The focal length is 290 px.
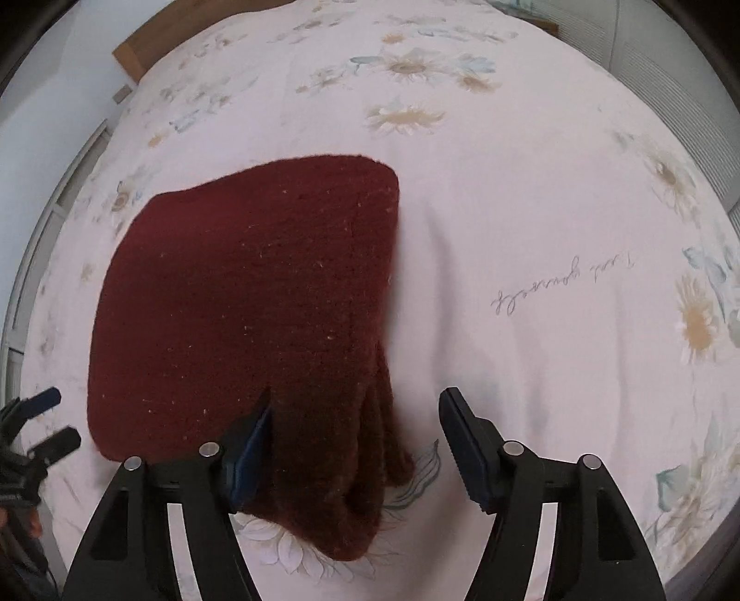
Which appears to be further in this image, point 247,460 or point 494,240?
point 494,240

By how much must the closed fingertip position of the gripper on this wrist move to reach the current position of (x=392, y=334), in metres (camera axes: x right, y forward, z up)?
(0.016, 0.051, 0.024)

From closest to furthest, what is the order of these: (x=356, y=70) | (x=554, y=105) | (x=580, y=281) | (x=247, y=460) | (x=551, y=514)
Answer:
1. (x=247, y=460)
2. (x=551, y=514)
3. (x=580, y=281)
4. (x=554, y=105)
5. (x=356, y=70)

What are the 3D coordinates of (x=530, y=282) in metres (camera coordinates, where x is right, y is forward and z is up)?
(0.112, 0.169, 0.023)

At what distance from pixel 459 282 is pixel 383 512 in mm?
157

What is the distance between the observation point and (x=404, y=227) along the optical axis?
20.0cm

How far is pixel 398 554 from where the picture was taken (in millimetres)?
134

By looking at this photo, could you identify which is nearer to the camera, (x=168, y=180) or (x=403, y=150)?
(x=403, y=150)

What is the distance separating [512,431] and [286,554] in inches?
7.13

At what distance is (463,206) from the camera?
0.195 m

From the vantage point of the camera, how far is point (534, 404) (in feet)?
0.481

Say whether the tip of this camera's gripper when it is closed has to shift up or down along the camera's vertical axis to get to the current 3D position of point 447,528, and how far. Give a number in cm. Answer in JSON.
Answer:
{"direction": "down", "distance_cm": 9.4}

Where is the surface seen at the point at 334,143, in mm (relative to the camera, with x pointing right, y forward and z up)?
(-30, 250, 174)

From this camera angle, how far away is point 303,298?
0.436 feet

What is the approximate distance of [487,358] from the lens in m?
0.162

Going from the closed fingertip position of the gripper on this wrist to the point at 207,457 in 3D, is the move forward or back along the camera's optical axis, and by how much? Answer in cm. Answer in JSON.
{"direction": "back", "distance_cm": 6.4}

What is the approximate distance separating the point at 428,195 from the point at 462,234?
0.143 feet

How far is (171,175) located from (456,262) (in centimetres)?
42.9

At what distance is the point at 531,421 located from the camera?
14.4 centimetres

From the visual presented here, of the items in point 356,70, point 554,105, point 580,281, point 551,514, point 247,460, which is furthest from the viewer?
point 356,70

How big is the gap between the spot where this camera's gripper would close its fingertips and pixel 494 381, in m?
0.082

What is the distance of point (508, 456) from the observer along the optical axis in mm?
67

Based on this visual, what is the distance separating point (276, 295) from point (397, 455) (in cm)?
11.1

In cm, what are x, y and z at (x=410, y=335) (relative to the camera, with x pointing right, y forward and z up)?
(2.8, 17.8, -1.3)

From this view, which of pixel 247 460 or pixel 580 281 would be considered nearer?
pixel 247 460

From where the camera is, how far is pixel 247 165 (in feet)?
0.908

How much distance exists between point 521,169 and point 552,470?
0.231 meters
